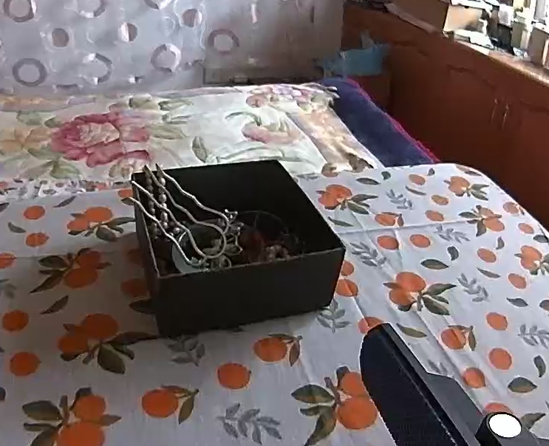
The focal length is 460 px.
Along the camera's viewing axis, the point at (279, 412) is 26 centimetres out.
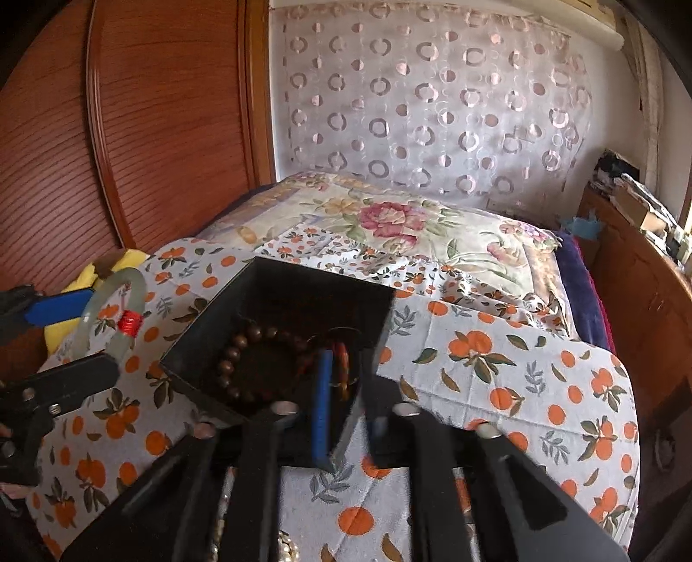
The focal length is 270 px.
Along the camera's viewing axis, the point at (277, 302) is 24 centimetres out.
